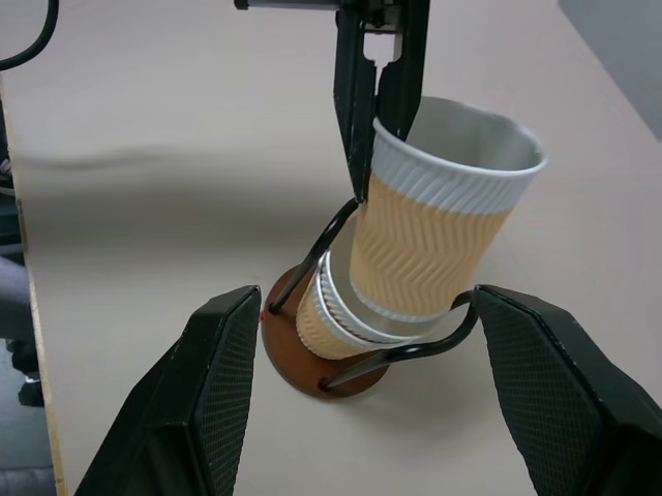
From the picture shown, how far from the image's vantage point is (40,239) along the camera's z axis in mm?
286

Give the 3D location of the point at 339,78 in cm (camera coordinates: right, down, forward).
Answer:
(0.6, -6.5, 15.6)

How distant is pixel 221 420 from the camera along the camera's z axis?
0.230 ft

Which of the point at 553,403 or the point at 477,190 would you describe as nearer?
the point at 553,403

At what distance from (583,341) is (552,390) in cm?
1.0

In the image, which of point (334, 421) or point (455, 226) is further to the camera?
point (334, 421)

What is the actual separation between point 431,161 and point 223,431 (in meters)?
0.106

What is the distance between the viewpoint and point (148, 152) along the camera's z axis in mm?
338

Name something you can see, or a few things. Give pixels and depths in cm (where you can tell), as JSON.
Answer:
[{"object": "top paper cup", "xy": [439, 217], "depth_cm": 15.3}, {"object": "wire cup holder", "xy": [311, 355]}, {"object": "cups", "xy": [337, 321], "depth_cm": 21.9}]

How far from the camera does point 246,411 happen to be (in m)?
0.087

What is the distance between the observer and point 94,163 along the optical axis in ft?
1.053

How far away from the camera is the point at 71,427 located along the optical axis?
0.249 metres

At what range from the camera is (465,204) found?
0.147m

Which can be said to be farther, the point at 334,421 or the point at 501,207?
the point at 334,421

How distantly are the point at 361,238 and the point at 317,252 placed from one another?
0.113 feet

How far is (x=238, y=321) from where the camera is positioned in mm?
83

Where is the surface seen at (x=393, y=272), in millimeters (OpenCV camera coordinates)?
(30, 11, 179)

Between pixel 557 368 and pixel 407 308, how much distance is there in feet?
0.396
